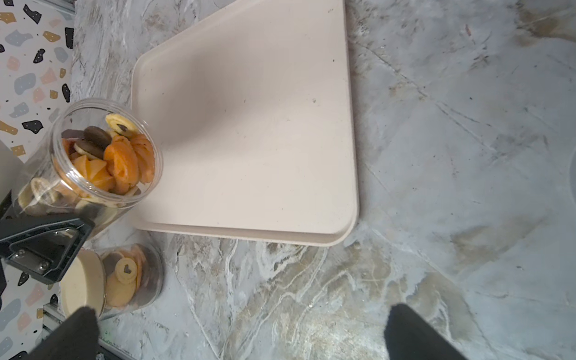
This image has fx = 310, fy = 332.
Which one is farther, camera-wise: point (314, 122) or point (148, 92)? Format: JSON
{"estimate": "point (148, 92)"}
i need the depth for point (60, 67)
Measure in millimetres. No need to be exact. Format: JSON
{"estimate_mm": 721}
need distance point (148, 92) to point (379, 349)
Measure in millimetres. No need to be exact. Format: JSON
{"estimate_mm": 445}
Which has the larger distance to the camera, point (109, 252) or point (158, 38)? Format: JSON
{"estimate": "point (158, 38)"}
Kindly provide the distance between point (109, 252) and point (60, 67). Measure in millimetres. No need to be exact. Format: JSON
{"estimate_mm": 608}
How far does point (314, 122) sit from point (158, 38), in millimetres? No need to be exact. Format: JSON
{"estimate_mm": 337}
